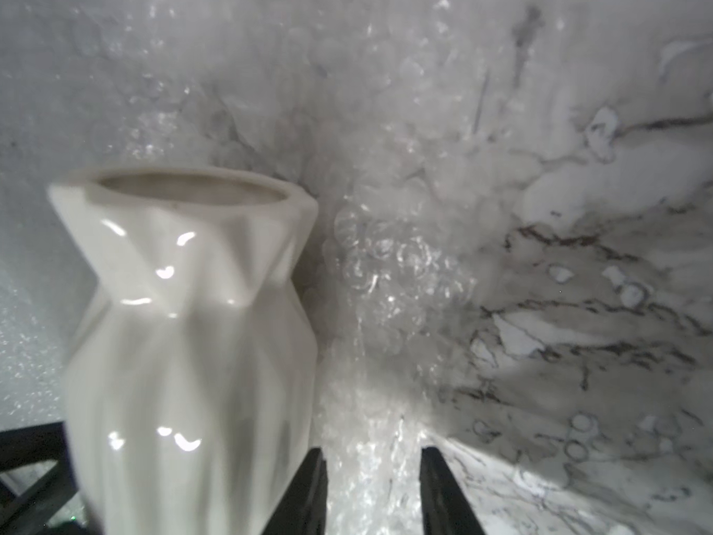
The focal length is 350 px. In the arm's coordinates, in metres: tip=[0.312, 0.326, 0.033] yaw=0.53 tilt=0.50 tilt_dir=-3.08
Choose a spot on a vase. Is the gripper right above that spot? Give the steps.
Vase: at (193, 363)
Going straight down, the gripper lands at: (405, 425)
Offset right in the image ~ -0.027 m
Offset up in the image ~ 0.038 m
Image right, in the arm's axes = (cos(yaw), sin(yaw)) = (cos(0.53), sin(0.53)) = (0.863, 0.506)
Image up, in the arm's axes = (-sin(yaw), cos(yaw)) = (-0.506, 0.863)
Move = offset right * image right + offset up * image up = -0.027 * (0.863, 0.506) + 0.038 * (-0.506, 0.863) = (-0.043, 0.019) m
Target = tip + move = (0.312, 0.326) + (-0.043, 0.019) = (0.269, 0.345) m
Distance to move = sqrt((-0.043)**2 + 0.019**2) = 0.047 m
Lined up (within 0.02 m)? 0.047 >= 0.02, so no
